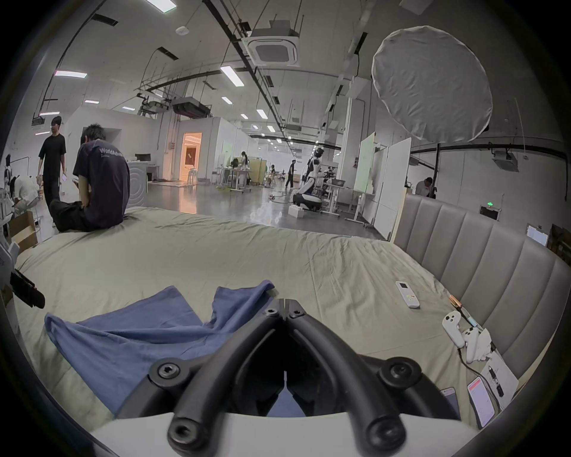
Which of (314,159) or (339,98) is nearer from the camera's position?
(314,159)

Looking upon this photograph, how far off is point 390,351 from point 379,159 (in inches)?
158.70

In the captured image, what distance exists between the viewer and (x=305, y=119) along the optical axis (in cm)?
660.6

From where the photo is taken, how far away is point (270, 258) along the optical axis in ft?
2.037

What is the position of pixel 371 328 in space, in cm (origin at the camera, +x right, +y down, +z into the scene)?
(21.2, 24.8, 33.6)

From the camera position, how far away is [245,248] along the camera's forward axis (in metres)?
0.674

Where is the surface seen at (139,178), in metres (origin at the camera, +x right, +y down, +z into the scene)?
(-2.286, -0.787, 1.923)

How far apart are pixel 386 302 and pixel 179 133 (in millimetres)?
8643

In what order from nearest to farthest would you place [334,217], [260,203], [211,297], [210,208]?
1. [211,297]
2. [210,208]
3. [334,217]
4. [260,203]

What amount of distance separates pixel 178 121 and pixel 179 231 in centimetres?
809.9

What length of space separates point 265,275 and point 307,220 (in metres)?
2.786

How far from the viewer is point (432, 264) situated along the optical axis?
0.598m

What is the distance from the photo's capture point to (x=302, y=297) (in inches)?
17.17

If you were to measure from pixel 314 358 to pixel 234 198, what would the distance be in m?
4.575

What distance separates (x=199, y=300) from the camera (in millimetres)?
356

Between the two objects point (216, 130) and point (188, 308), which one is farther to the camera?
point (216, 130)

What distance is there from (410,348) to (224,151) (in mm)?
7901

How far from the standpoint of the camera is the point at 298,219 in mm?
3197

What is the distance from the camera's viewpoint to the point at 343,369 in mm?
45

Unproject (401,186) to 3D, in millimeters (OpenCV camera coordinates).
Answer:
(1827, -661, 2217)

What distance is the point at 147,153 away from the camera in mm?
5249

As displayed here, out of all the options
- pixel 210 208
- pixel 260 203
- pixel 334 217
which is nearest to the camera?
pixel 210 208

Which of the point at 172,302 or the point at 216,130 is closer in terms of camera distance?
the point at 172,302
